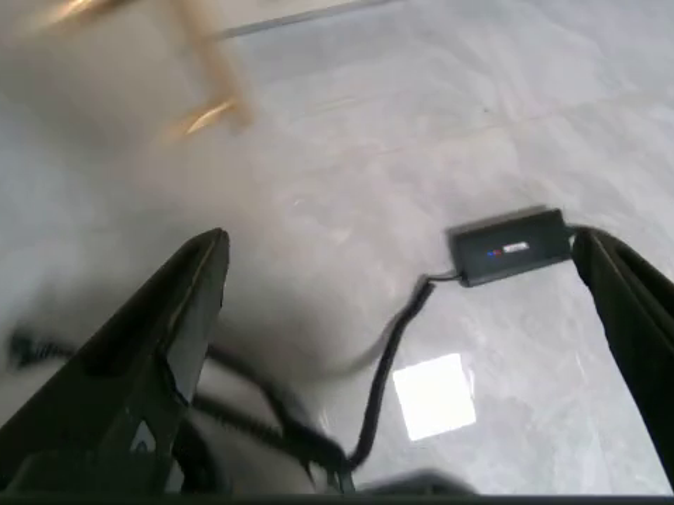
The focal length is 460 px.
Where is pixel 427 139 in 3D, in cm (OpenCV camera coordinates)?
(16.7, -20.8, 83.1)

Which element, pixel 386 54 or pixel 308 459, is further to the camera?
pixel 386 54

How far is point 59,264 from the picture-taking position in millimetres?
818

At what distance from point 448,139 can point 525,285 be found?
11.81 inches

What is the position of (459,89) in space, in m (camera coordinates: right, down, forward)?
(0.231, -0.307, 0.842)

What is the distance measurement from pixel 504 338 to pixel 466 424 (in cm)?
16.5

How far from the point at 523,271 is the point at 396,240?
0.742 feet

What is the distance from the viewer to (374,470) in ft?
2.596

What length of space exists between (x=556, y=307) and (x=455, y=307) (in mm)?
184

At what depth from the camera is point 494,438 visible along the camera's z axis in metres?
0.792

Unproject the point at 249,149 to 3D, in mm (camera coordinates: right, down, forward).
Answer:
(-155, -184, 830)

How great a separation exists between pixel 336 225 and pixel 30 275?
20.93 inches

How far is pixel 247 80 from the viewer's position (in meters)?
0.833

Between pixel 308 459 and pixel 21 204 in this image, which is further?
pixel 21 204

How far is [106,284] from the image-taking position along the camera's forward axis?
816 mm

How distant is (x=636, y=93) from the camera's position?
0.834 metres

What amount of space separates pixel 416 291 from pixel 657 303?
72.8 cm

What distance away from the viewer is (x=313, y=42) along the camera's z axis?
0.835 meters

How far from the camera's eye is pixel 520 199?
2.695 feet

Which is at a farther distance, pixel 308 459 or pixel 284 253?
pixel 284 253

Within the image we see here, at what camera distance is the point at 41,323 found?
2.677 feet
